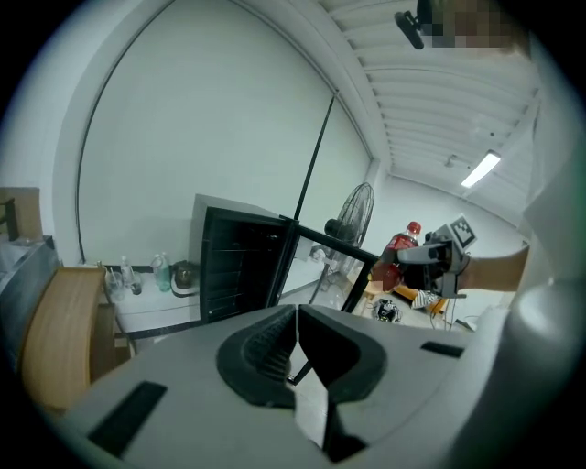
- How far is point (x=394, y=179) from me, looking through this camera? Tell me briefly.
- The photo places point (x=394, y=179) at a depth of 287.6 cm.
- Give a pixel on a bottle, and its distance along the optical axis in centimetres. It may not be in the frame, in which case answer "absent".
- (x=404, y=241), 23.0 cm
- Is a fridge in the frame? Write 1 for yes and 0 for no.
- 1
